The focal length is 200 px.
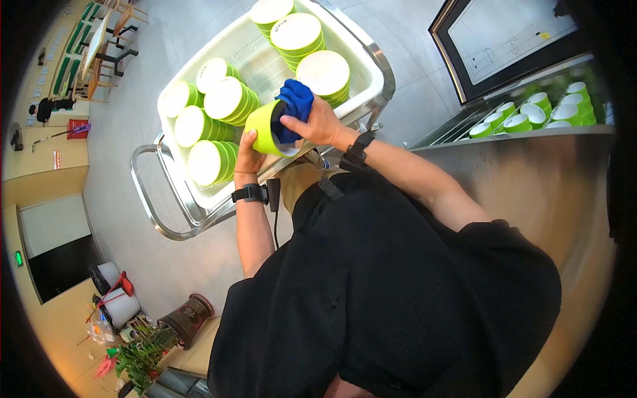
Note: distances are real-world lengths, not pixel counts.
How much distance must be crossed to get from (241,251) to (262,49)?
0.589 metres

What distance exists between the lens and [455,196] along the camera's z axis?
0.228m

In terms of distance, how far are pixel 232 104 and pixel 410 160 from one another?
38.2 cm

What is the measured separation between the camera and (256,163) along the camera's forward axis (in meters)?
0.398

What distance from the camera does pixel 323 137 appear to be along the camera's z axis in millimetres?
350

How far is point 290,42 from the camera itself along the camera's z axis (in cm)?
34.1

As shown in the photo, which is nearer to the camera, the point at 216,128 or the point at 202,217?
the point at 216,128

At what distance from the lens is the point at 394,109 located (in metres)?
1.099

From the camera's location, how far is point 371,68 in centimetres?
36.2

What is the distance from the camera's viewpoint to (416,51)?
3.356 feet

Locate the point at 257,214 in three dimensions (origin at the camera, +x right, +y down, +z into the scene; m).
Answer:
(-0.103, 0.043, 0.377)

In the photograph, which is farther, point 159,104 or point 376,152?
point 159,104

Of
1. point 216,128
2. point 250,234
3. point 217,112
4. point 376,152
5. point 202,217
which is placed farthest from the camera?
point 202,217

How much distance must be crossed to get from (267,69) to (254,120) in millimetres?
341

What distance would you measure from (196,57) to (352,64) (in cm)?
42.5

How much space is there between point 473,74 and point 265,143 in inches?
43.07

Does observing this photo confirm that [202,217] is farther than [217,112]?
Yes

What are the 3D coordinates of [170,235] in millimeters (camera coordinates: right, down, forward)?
(-491, 149, 572)

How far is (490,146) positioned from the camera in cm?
49.2

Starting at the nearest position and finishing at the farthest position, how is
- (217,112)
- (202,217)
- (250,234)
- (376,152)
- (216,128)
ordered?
(376,152)
(250,234)
(217,112)
(216,128)
(202,217)

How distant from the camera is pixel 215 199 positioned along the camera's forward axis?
458 millimetres

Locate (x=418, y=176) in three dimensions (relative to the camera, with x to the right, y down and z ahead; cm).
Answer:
(16.1, -2.4, 28.0)

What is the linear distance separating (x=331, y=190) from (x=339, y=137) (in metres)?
0.107
